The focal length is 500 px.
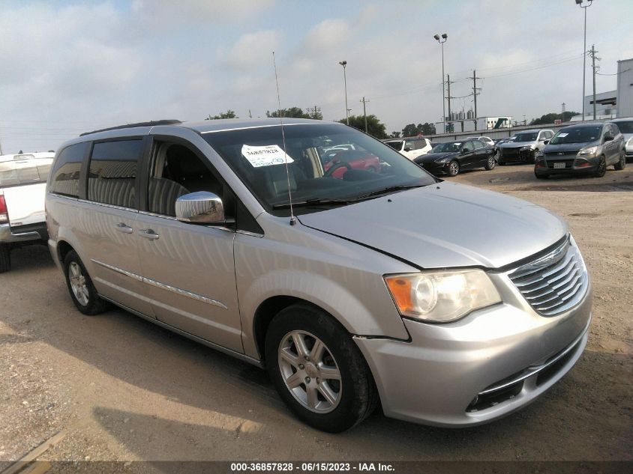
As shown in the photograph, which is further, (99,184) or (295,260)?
(99,184)

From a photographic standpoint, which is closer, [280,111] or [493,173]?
[280,111]

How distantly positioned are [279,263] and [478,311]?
1.09 meters

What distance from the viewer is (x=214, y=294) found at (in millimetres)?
3273

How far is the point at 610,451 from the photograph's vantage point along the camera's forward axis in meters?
2.55

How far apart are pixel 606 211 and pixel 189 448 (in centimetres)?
877

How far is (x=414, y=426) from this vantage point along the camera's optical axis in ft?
9.55

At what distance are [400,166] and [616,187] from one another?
11.2m

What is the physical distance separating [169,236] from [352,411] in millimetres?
1798

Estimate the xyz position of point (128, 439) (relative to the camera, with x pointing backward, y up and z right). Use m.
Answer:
(-2.99, -1.22, -1.13)

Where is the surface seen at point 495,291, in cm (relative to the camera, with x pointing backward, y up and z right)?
(-240, -26, 86)

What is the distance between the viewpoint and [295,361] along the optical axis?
9.46 feet

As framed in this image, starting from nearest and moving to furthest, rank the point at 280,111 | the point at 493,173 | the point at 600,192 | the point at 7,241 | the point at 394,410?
the point at 394,410 < the point at 280,111 < the point at 7,241 < the point at 600,192 < the point at 493,173

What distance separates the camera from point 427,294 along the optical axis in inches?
92.7

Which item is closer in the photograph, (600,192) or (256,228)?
(256,228)

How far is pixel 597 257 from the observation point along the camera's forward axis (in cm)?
579

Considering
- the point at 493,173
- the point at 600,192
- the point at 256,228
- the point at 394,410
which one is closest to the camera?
the point at 394,410

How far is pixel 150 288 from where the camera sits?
3.89m

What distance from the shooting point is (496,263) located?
243 cm

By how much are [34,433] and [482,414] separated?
273cm

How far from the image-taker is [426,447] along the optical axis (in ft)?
8.92

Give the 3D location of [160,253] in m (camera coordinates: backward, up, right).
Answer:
(-3.65, -0.12, -1.14)

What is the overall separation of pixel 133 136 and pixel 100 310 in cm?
209
